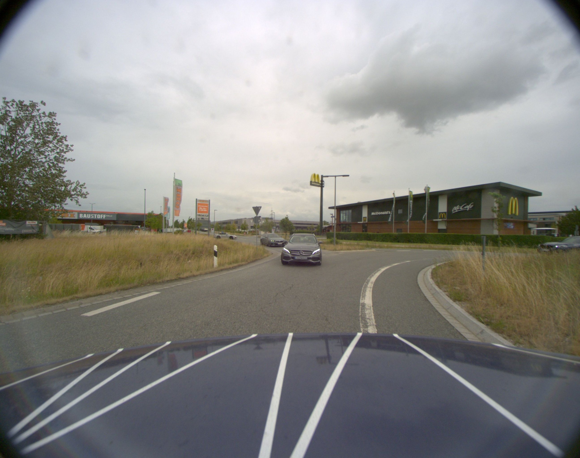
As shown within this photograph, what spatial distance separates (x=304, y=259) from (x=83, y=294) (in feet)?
23.4

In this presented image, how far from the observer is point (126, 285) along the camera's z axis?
20.1 ft

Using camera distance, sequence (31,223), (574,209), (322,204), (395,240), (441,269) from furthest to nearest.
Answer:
(322,204)
(574,209)
(395,240)
(31,223)
(441,269)

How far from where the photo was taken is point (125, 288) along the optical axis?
5.85 meters

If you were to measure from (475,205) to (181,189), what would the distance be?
46.4m

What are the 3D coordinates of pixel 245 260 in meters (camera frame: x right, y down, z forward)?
(-2.48, 1.58, 11.04)

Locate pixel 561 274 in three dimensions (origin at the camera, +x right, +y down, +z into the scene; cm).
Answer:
(720, 114, 543)

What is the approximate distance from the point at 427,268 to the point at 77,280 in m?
13.2

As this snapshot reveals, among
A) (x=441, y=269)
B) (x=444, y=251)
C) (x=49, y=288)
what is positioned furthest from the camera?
(x=444, y=251)

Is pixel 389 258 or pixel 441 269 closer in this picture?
pixel 441 269

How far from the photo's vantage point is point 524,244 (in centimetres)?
2589

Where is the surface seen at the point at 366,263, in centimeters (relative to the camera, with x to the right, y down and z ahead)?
(396, 171, 1070)

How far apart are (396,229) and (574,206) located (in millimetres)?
27822

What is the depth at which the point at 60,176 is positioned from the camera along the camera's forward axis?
16.5 meters

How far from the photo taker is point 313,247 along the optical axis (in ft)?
31.8

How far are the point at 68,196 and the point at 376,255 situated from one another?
927 inches

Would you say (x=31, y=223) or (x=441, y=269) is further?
(x=31, y=223)

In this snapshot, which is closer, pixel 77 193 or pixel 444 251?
pixel 77 193

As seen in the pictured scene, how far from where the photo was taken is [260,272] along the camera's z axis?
838 cm

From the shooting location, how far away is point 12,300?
4.67 m

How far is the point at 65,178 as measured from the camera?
1537 cm

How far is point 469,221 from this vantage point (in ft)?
113

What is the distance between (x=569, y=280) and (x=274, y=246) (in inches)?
781
